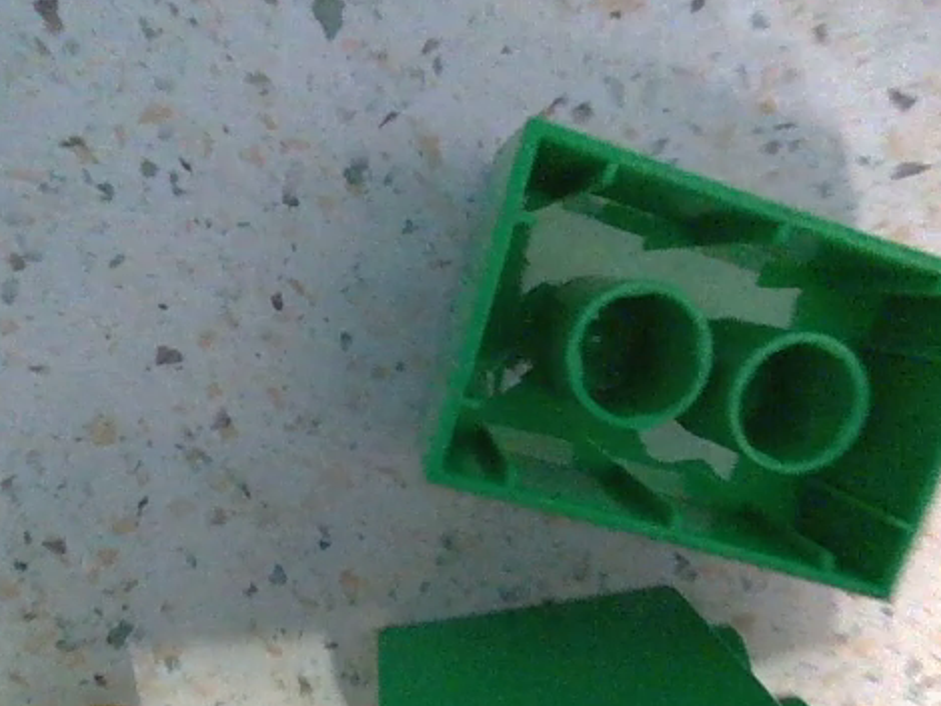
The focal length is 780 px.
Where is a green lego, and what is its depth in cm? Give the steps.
Position in the image: (703, 367)
Edge pixels: (655, 537), (769, 202)
Size in the image = √((769 - 655)² + (537 - 202)²) = 354 px
Real size ≈ 3.2 cm
Distance = focal length · real size / size in the image = 780 · 3.2 / 354 = 7.1 cm
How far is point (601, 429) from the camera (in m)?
0.092
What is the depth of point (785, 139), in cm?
8.6
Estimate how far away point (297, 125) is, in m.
0.082
